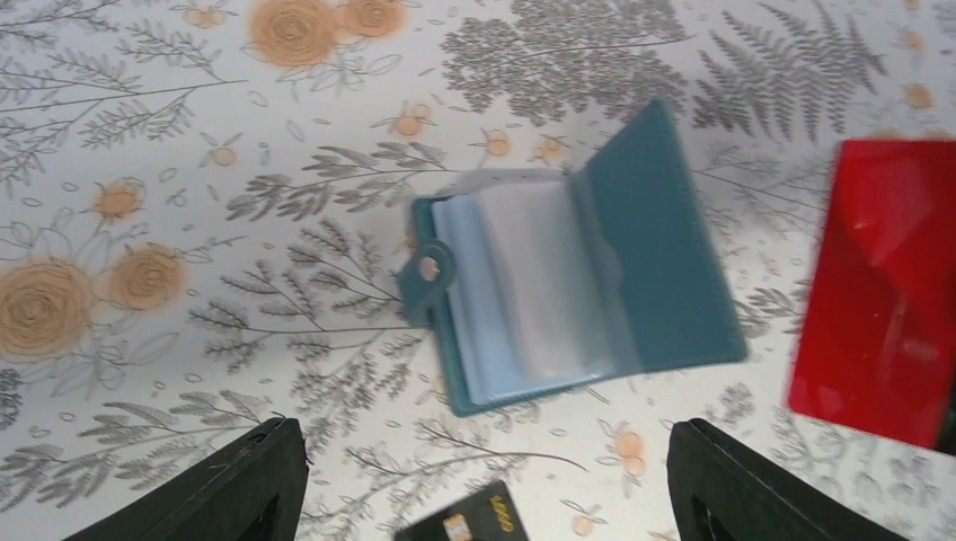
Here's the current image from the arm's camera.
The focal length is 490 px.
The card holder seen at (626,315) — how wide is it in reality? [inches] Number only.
5.0
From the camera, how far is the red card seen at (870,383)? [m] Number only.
0.141
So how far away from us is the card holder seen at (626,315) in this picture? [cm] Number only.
22.6
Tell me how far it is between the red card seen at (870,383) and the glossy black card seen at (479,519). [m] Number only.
0.155
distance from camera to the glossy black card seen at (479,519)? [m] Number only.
0.213
